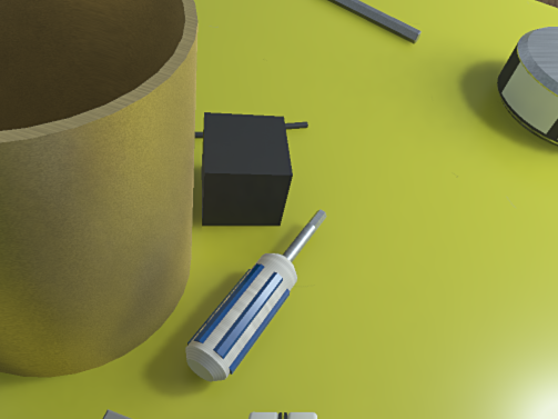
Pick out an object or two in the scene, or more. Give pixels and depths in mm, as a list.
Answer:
- mug (61, 197): 110 mm
- cube (244, 170): 198 mm
- screwdriver (246, 310): 180 mm

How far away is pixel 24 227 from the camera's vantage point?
0.112 meters

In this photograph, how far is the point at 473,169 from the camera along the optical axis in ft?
0.885

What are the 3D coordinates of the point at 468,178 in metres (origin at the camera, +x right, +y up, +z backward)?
(0.101, 0.017, -0.265)

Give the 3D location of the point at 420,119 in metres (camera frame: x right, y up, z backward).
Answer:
(0.082, 0.052, -0.289)

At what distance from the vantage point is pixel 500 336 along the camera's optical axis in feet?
0.685

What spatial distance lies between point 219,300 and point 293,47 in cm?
18.1

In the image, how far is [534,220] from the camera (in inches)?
9.95

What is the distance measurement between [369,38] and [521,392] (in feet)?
0.770

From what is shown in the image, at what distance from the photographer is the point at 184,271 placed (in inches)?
7.49

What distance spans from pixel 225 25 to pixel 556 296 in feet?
0.790

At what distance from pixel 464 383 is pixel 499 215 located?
95mm

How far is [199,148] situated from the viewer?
24.9 cm

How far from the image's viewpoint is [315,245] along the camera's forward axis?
224 millimetres

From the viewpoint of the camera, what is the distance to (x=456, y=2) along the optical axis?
385mm
